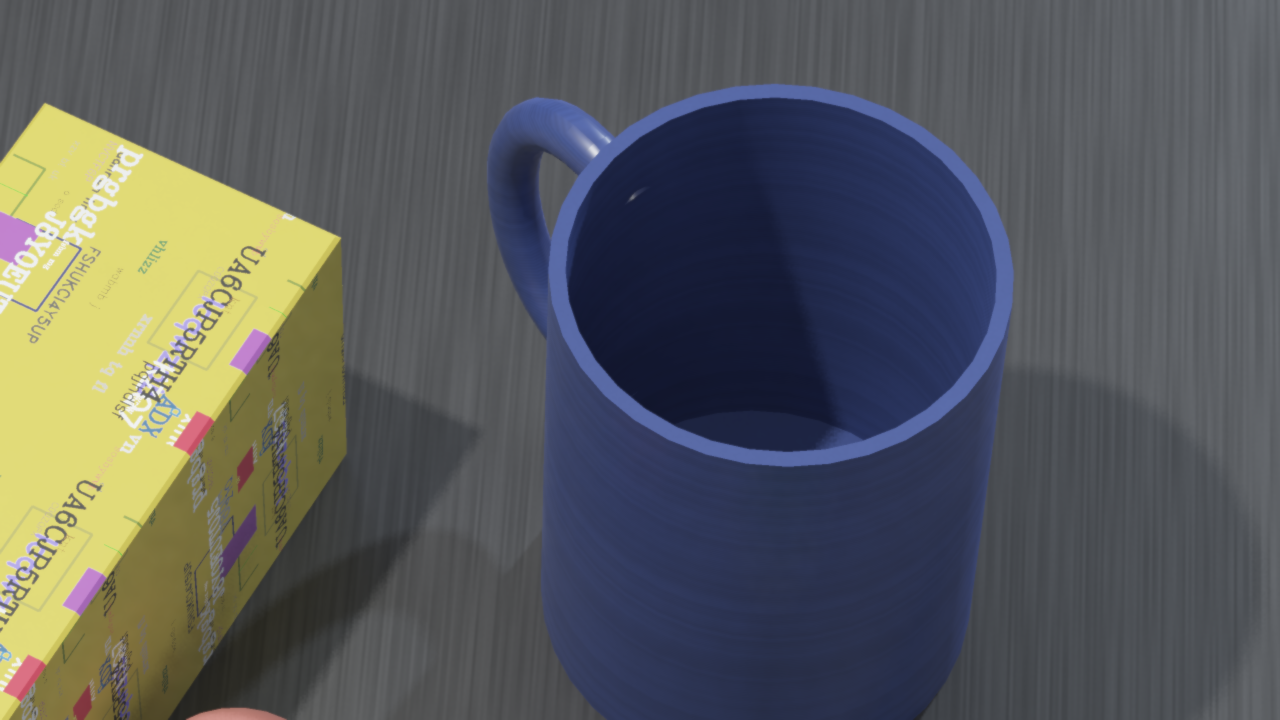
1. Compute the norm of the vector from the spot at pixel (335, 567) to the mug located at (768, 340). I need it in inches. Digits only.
3.7
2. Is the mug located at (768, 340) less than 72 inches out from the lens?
yep
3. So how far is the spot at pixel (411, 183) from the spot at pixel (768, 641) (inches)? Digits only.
6.2
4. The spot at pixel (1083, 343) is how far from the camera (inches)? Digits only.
46.5
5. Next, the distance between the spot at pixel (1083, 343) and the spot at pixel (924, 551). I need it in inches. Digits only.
4.5
